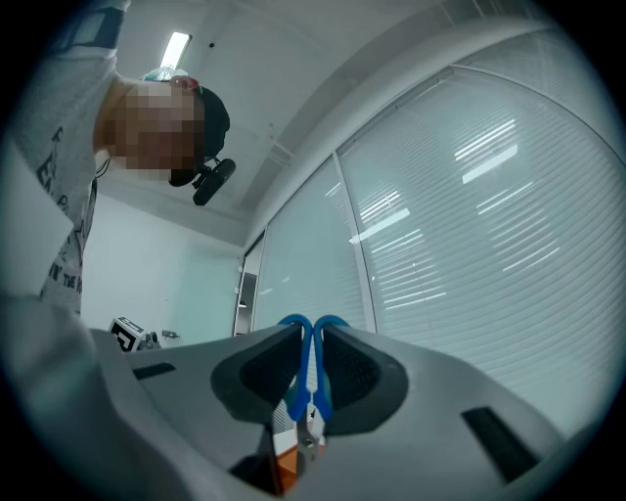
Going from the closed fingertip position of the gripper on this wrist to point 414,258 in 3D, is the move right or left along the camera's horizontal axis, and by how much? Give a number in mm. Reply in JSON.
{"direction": "right", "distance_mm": 324}

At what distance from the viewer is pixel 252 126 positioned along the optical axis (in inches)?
65.13

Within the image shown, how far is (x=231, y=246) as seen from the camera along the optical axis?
2.320 metres

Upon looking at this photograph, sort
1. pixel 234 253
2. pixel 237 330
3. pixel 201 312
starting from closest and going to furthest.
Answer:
pixel 201 312
pixel 237 330
pixel 234 253

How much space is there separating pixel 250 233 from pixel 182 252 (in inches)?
44.51

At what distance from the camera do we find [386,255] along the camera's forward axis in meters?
0.494

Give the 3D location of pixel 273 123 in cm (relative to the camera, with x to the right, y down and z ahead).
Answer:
(-55.1, -173.1, 161.1)

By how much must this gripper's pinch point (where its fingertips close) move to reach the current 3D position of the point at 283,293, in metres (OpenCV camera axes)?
(-0.200, 0.236, 0.857)

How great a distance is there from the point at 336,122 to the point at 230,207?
2.463 metres

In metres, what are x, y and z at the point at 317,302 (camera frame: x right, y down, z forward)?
(0.017, 0.253, 0.688)

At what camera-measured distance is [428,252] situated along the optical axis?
1.251 feet

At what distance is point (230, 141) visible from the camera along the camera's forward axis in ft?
6.074

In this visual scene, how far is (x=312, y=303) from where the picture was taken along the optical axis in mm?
712

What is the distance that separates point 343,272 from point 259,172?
250.2cm

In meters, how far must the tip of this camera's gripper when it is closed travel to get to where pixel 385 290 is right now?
0.434

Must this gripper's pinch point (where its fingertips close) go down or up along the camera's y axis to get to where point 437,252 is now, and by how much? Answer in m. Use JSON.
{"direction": "up", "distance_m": 0.046}

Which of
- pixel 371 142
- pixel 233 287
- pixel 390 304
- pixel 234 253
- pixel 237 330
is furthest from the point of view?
pixel 234 253

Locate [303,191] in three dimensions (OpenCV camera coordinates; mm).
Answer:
(-90, -526, 1254)

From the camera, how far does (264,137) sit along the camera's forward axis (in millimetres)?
1778

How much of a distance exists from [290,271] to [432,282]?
80.9 centimetres

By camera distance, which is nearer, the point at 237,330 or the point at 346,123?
the point at 346,123

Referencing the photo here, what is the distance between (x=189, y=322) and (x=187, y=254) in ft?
3.174

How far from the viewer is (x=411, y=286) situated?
1.294 feet

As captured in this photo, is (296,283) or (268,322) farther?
(268,322)

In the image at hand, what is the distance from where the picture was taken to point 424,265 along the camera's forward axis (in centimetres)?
38.0

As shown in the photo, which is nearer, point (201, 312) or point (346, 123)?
point (346, 123)

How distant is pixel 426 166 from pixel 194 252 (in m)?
2.695
